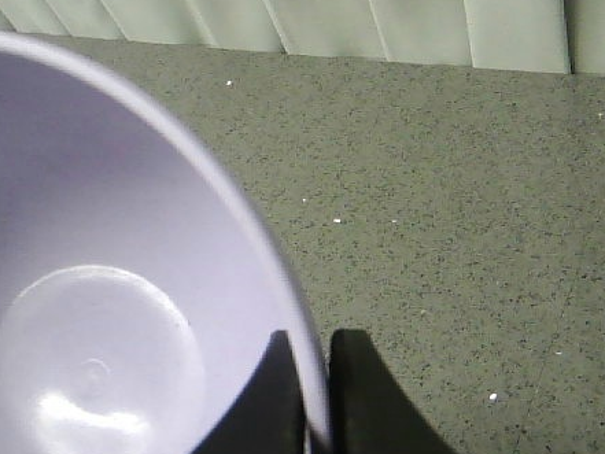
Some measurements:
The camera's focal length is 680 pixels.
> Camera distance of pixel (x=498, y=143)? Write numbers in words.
Fifty-nine centimetres.
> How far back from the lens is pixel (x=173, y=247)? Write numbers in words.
Fifteen centimetres.
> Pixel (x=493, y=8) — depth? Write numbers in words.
Fifty-nine centimetres.
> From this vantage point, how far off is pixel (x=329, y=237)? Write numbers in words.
Fifty-eight centimetres.
